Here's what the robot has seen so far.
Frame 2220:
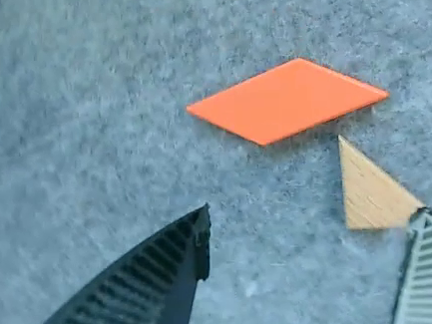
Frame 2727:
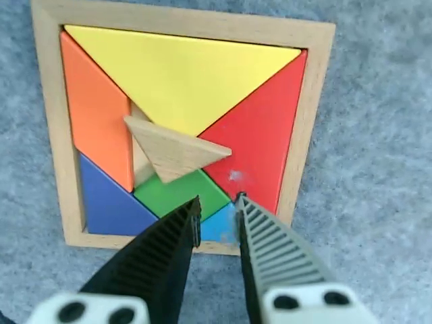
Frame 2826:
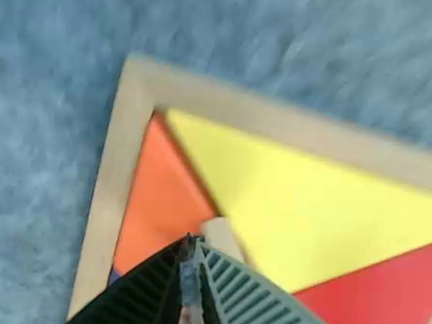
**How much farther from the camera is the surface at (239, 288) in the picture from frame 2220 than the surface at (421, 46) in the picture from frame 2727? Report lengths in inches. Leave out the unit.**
2.1

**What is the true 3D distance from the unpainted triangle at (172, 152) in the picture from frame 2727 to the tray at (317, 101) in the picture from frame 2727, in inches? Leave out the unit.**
2.8

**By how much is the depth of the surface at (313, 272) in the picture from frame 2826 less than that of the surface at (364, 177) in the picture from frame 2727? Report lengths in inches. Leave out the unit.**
1.2

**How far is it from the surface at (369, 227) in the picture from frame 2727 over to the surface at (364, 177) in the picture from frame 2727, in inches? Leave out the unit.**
1.3

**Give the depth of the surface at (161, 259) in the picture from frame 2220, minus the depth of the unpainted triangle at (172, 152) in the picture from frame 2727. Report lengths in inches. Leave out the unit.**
-1.5

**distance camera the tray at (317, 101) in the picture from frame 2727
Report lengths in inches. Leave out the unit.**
5.5

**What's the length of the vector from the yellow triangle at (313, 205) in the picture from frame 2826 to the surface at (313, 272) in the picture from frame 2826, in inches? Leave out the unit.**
0.9

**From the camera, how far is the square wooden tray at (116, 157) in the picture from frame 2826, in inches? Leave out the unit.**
5.1

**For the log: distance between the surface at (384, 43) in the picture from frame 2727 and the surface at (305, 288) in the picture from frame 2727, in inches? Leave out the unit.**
4.7

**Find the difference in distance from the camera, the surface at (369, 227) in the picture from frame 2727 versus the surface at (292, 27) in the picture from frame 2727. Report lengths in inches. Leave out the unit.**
1.9

